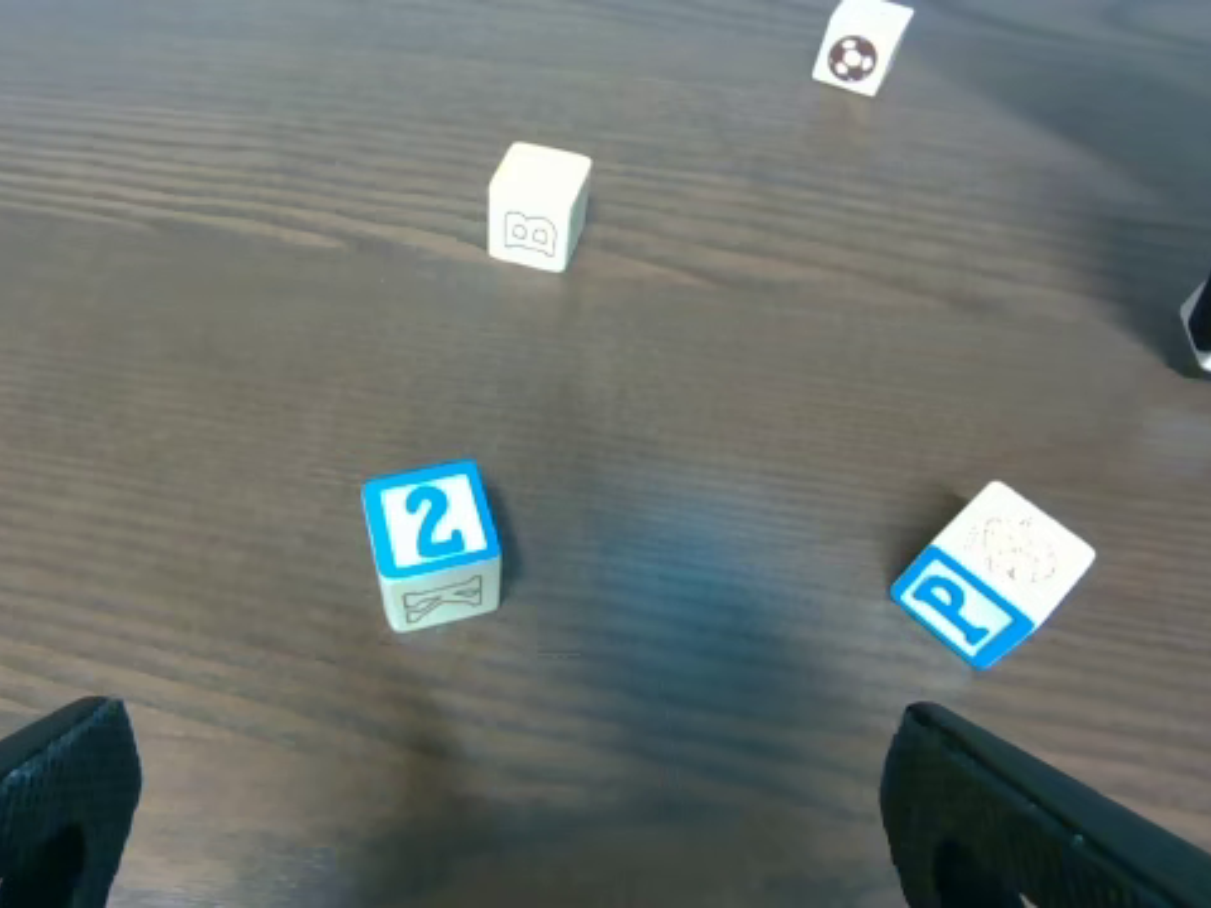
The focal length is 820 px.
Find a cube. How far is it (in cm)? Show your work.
Position in the image: (1005, 563)
Edge pixels: (938, 638), (1046, 515)
Span in pixels = sqrt((1046 - 938)**2 + (638 - 515)**2) = 164 px
Physical span ~ 4.1 cm
Distance from the camera = focal length * physical span / span in pixels = 820 * 4.1 / 164 = 20.5 cm
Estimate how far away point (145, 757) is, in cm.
19.8
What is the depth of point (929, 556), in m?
0.21
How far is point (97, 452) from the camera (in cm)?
25.0
